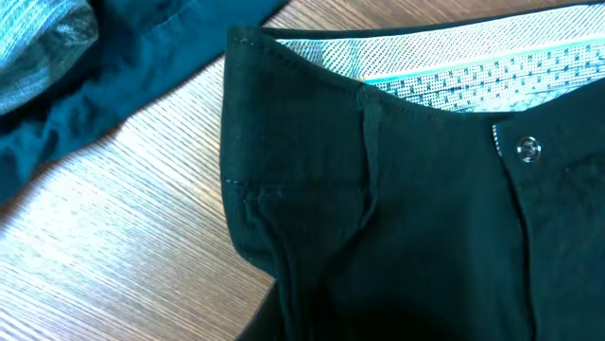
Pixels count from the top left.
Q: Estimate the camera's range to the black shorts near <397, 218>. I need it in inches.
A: 7.5 in.
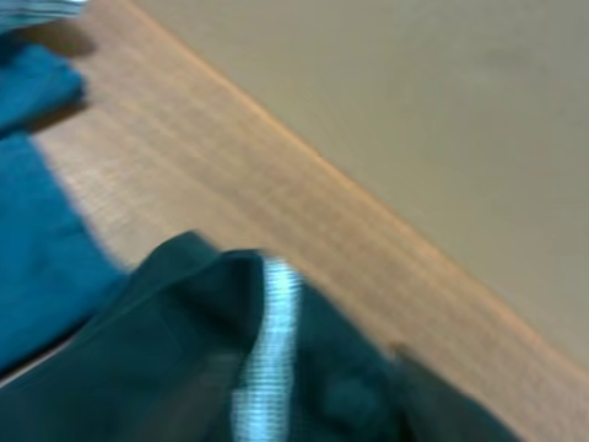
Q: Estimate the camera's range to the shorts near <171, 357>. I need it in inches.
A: 6.1 in.
